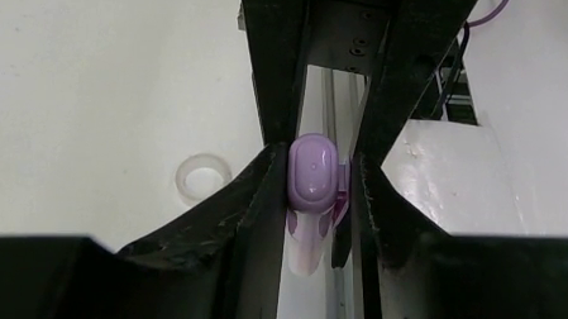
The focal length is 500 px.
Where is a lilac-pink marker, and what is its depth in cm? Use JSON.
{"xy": [315, 175], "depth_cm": 13.8}
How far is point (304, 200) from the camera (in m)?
0.136
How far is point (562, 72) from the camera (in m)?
0.668
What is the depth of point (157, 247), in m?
0.074
